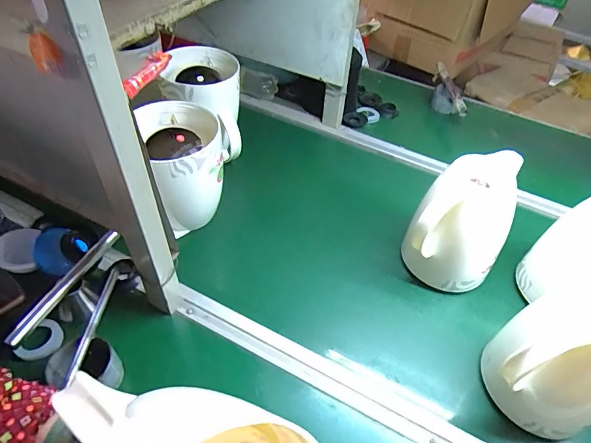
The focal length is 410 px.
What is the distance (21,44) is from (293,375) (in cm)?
50.4

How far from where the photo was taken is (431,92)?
110.4 centimetres

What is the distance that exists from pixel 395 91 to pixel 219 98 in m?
0.57

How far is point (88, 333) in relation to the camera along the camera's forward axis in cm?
54.0

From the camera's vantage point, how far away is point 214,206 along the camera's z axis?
0.72m

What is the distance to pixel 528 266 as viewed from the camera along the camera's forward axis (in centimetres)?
66.6

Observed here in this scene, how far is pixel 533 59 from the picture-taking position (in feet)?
5.33

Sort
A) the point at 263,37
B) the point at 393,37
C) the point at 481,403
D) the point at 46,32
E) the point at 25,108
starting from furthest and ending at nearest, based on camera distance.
the point at 393,37 > the point at 263,37 > the point at 481,403 > the point at 25,108 > the point at 46,32

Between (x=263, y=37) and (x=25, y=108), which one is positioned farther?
(x=263, y=37)

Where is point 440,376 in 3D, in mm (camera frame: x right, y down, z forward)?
(216, 231, 598)

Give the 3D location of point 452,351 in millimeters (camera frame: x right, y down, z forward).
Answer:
(245, 203, 624)

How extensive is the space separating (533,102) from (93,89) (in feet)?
4.77

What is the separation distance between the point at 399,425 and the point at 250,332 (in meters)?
0.24

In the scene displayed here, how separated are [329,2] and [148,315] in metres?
0.63

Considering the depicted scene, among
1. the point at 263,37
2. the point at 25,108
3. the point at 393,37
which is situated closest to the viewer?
the point at 25,108

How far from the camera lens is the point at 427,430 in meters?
0.54

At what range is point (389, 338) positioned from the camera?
0.64 metres

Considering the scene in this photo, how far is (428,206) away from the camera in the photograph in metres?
0.59

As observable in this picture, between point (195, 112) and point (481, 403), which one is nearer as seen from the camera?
point (481, 403)

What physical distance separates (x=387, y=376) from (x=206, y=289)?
1.033 feet

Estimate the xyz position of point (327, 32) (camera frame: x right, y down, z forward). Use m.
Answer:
(0.063, -0.368, 0.795)

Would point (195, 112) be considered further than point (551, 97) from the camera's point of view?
No

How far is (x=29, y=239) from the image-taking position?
630 mm
